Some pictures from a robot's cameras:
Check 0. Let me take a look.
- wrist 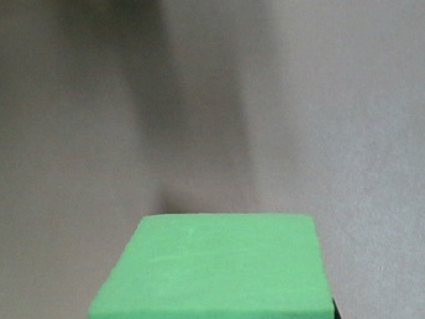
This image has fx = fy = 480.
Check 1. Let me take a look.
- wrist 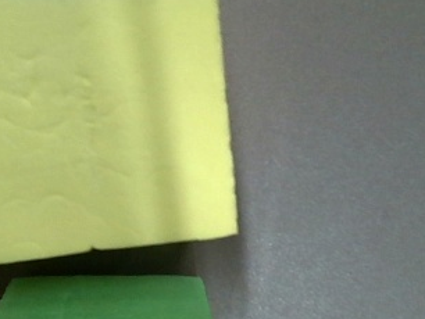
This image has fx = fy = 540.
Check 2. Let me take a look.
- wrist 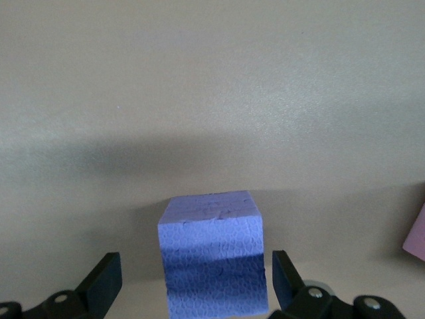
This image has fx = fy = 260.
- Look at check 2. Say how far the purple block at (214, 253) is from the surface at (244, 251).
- 1.7 cm
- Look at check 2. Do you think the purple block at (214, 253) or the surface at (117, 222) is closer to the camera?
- the purple block at (214, 253)
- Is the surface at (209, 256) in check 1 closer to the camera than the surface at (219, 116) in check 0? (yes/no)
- yes
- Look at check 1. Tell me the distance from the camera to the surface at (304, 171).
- 17.4 cm
